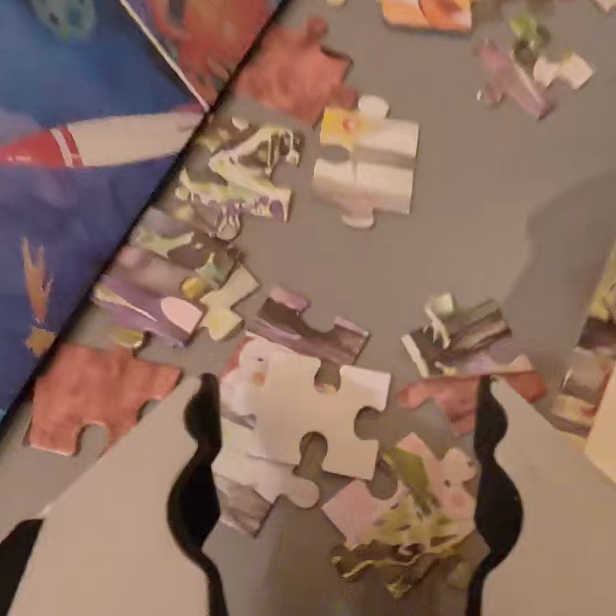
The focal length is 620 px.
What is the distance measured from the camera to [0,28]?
0.169 m

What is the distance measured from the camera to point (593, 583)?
72 mm

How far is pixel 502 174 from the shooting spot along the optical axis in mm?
211

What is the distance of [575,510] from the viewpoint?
0.087 meters

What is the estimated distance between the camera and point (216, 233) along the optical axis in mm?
197

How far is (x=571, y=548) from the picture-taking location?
3.12 inches

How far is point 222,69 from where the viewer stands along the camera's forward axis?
0.703ft

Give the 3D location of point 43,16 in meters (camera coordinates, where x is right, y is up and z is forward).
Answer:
(-0.062, 0.065, 0.176)

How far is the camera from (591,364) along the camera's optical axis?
7.08 inches

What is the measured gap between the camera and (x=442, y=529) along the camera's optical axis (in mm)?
156
